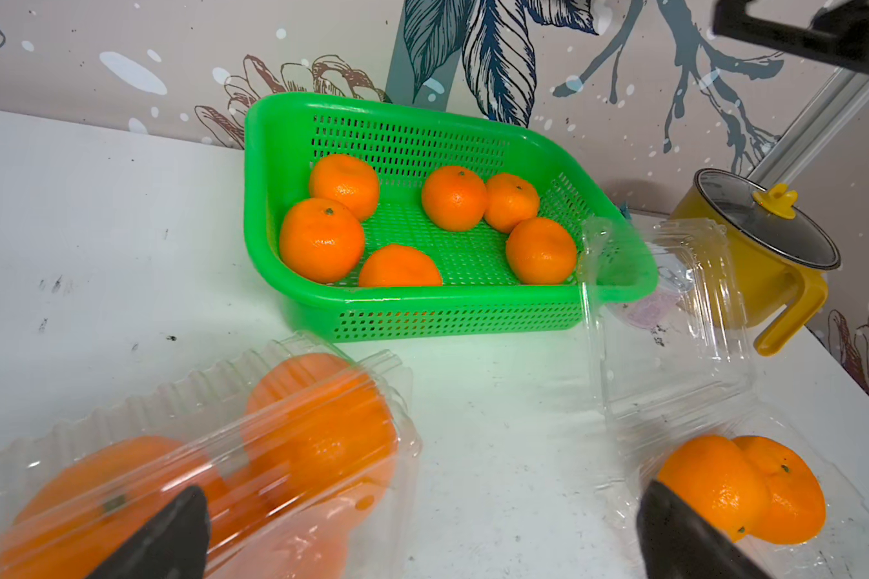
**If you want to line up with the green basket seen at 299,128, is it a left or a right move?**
left

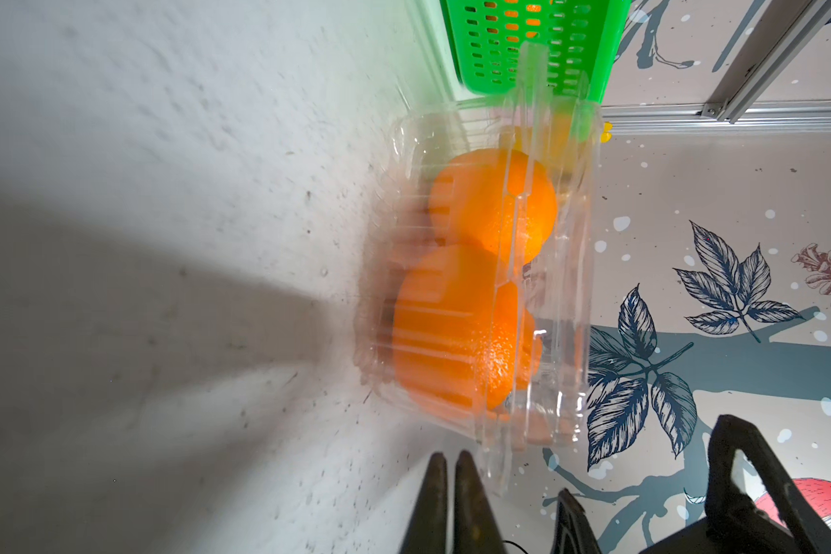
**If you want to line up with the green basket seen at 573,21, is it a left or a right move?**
right

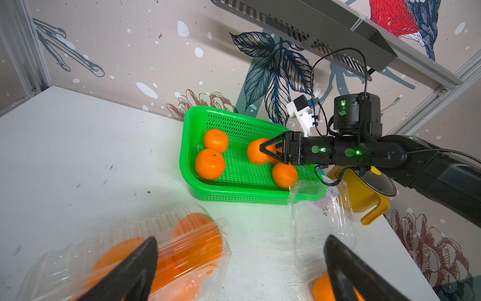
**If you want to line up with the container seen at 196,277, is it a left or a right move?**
left

